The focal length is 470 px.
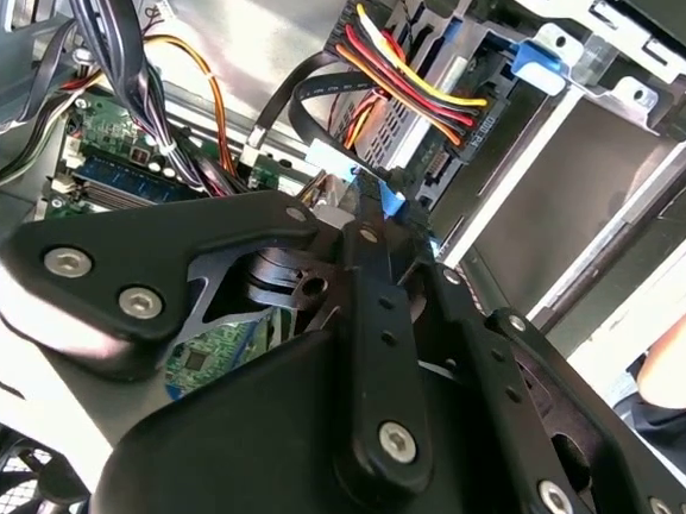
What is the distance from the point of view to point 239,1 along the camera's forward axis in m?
0.268

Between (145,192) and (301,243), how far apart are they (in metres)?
0.212

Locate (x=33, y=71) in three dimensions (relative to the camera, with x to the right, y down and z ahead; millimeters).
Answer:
(-138, -82, 206)

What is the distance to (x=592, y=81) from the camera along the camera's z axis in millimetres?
158

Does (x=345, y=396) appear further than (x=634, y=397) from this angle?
No

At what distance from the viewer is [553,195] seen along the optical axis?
239 millimetres

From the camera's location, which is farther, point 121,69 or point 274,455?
point 121,69

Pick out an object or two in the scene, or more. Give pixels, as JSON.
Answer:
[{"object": "flat black disk wire", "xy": [299, 114]}, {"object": "blue plug", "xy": [391, 208]}]

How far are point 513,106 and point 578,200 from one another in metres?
0.085

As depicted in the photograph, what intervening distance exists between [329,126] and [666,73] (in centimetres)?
17.9

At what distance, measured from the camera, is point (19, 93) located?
0.200 metres

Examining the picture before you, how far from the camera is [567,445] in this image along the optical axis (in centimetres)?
9.3

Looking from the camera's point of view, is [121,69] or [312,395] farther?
[121,69]

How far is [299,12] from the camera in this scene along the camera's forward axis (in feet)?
0.896

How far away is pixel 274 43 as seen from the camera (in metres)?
0.282

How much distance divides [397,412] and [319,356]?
19mm

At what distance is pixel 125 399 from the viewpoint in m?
0.068

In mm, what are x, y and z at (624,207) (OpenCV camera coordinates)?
(103, -18, 170)
